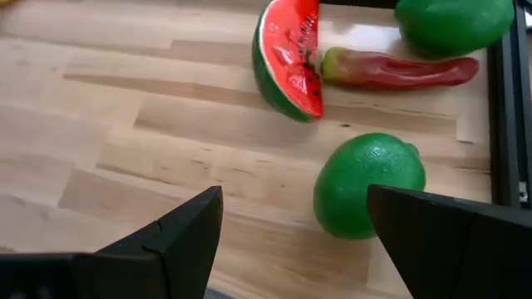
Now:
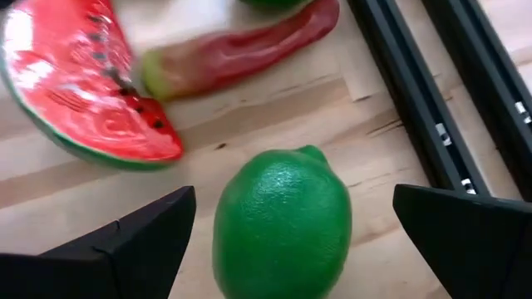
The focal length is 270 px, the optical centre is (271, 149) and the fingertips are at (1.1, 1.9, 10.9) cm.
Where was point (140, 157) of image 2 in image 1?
[299, 105]
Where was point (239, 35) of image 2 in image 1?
[396, 60]
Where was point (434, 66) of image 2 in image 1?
out of view
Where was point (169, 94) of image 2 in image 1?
[333, 77]
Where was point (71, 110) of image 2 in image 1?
[277, 62]
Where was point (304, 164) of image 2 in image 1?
[403, 147]
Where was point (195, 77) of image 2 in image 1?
[354, 74]
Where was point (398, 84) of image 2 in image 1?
[501, 146]
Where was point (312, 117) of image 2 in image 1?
[418, 136]
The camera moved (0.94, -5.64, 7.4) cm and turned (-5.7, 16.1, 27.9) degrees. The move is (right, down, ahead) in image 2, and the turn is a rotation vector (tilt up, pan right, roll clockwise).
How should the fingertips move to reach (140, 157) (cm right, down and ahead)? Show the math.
In image 1: (299, 105)
Lens distortion: small
Corrected for the turn = (299, 105) rotated by (5.7, -16.1, -27.9) degrees = (193, 87)
Disparity in y = 87 − 157 = -70 px
Pixels from centre = 87 − 149 = -62 px
Depth = (focal length × move down − pixels from centre × move ahead) ÷ disparity = (270 × (-5.64) − (-62) × 7.4) ÷ (-70) = (-1522.8 − (-458.8)) ÷ (-70) = -1064 ÷ (-70) = 15.2 cm
Right of the camera = (x − centre x) × depth ÷ focal length = (140 − 271) × 15.2 ÷ 270 = -7.4 cm
Down from the camera = (y − centre y) × depth ÷ focal length = (157 − 149) × 15.2 ÷ 270 = 0.5 cm
From the fingertips = (right, down, depth) − fingertips = (-7.4, 0.5, 15.2) − (1.1, 1.9, 10.9) = (-8.5, -1.4, 4.3) cm
If I closed now, would that point be between the fingertips? no
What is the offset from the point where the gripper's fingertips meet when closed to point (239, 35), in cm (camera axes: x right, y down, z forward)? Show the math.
In image 1: (396, 60)
Lens distortion: small
Corrected for the turn = (396, 60) rotated by (5.7, -16.1, -27.9) degrees = (259, 6)
Disparity in y = 6 − 35 = -29 px
Pixels from centre = 6 − 149 = -143 px
Depth = (focal length × move down − pixels from centre × move ahead) ÷ disparity = (270 × (-5.64) − (-143) × 7.4) ÷ (-29) = (-1522.8 − (-1058.2)) ÷ (-29) = -464.6 ÷ (-29) = 16.0 cm
Right of the camera = (x − centre x) × depth ÷ focal length = (239 − 271) × 16.0 ÷ 270 = -1.9 cm
Down from the camera = (y − centre y) × depth ÷ focal length = (35 − 149) × 16.0 ÷ 270 = -6.8 cm
From the fingertips = (right, down, depth) − fingertips = (-1.9, -6.8, 16.0) − (1.1, 1.9, 10.9) = (-3.0, -8.7, 5.1) cm
If I closed now, would that point be between the fingertips? no
